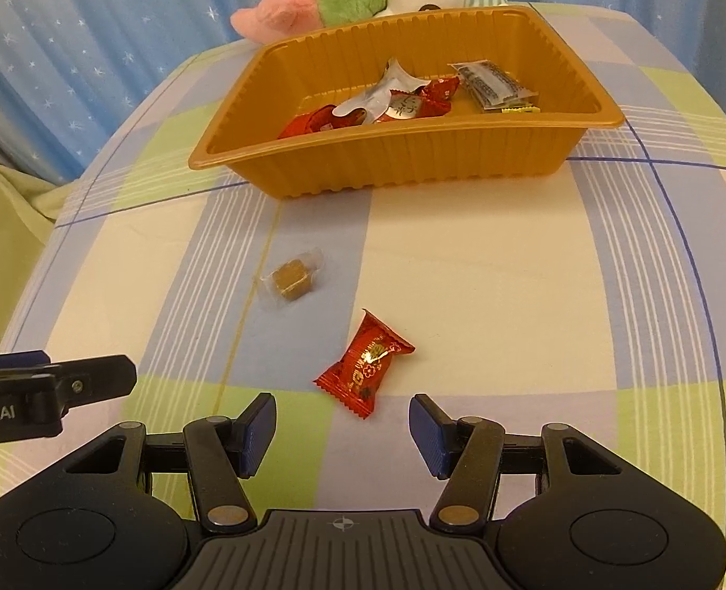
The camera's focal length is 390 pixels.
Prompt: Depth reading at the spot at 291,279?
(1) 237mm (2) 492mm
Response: (1) 237mm

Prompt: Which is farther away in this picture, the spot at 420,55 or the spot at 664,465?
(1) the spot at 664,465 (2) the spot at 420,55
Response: (2) the spot at 420,55

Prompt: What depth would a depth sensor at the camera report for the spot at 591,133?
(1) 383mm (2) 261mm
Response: (2) 261mm

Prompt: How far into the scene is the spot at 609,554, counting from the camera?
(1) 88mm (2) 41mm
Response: (2) 41mm

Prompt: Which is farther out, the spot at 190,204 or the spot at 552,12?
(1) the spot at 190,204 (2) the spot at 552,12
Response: (2) the spot at 552,12

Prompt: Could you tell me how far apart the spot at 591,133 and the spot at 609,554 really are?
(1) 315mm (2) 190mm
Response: (1) 315mm

